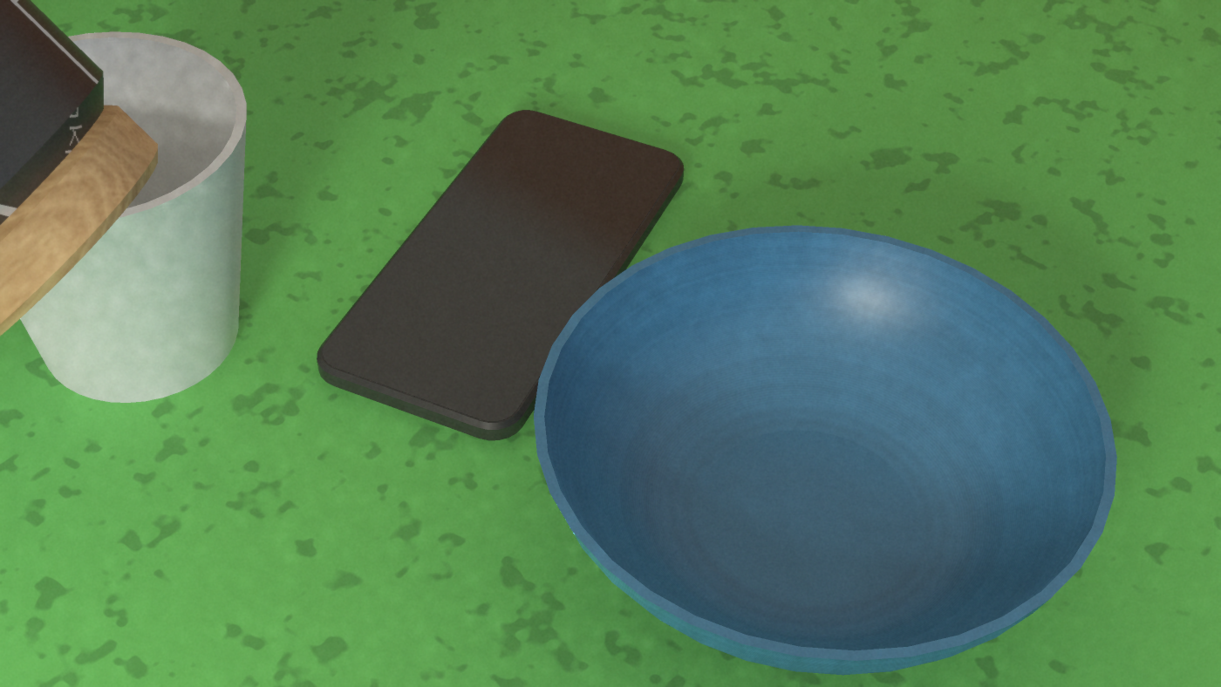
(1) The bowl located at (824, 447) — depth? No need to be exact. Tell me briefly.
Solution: The bowl located at (824, 447) has a depth from the camera of 54 cm.
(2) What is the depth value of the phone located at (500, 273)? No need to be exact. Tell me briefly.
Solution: From the lens, the phone located at (500, 273) is about 58 cm away.
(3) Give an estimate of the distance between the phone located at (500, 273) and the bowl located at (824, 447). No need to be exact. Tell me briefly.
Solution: Going straight from the phone located at (500, 273) to the bowl located at (824, 447) covers 13 cm.
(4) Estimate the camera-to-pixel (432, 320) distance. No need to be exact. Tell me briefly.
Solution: In this image, the depth of pixel (432, 320) is roughly 57 cm.
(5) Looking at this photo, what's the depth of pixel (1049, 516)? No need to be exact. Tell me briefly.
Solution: Pixel (1049, 516) sits 49 cm from the camera.
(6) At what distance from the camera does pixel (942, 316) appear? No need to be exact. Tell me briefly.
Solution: Pixel (942, 316) lies at roughly 54 cm from the camera.
